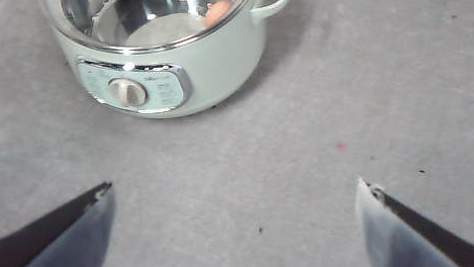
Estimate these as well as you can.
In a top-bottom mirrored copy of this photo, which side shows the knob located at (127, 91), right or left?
left
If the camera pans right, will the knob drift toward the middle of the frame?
no
